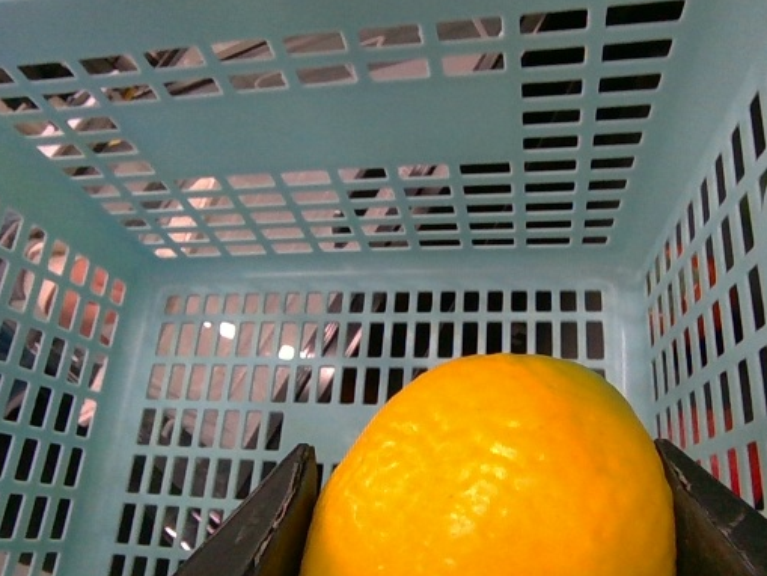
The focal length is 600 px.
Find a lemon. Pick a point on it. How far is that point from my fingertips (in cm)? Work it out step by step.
Where the fingertips would meet: at (473, 466), depth ≈ 10.0 cm
Lemon: at (495, 522), depth ≈ 7.3 cm
Ahead = object depth − fingertip depth = 7.3 − 10.0 = -2.7 cm
Right of the fingertips ≈ 0.0 cm
Down from the fingertips ≈ 0.1 cm
Straight-line distance = √(ahead² + right² + down²) = √((-2.7)² + 0.0² + 0.1²) = 2.7 cm
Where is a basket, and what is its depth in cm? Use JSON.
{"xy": [398, 144], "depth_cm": 27.3}
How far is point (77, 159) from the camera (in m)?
0.300
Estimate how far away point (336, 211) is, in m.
0.337
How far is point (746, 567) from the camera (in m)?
0.070
